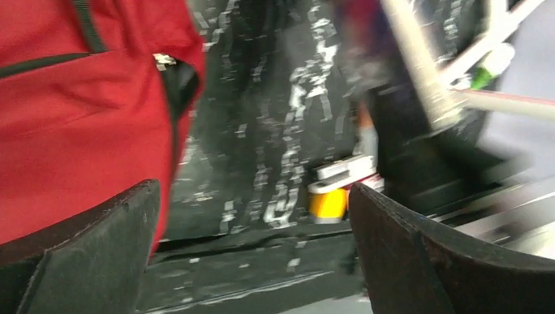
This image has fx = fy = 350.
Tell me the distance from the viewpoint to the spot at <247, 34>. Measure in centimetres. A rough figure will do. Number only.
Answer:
36
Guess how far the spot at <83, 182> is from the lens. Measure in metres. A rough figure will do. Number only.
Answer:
0.27
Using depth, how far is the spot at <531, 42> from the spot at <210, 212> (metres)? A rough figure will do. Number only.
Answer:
0.74
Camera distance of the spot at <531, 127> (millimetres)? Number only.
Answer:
729
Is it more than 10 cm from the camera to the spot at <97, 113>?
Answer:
yes
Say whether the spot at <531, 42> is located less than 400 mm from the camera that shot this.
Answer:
no
